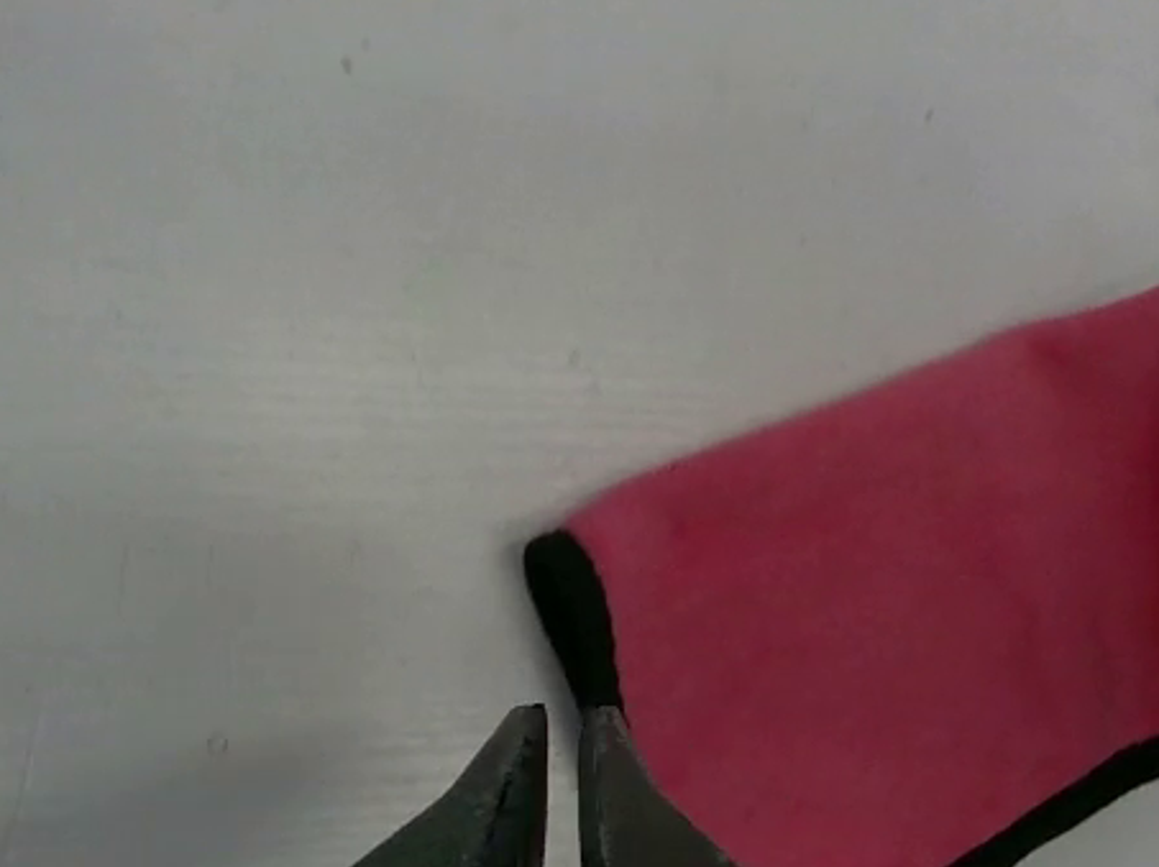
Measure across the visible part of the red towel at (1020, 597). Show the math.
Real span: about 14.9 cm
Endpoints: (962, 353), (1074, 821)
Span in the image = sqrt((1074 - 962)^2 + (821 - 353)^2) = 481 px
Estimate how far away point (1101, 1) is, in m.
0.319
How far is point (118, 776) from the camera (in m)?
0.195
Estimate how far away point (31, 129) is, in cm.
18.9
